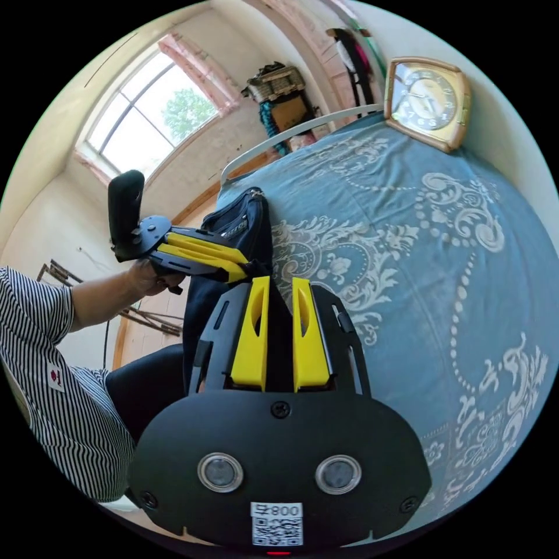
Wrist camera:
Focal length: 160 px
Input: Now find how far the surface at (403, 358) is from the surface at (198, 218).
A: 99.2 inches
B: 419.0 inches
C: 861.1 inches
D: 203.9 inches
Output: D
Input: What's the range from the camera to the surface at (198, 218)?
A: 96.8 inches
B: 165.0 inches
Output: B
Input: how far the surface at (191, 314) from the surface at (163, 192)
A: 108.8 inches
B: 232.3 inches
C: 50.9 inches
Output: B
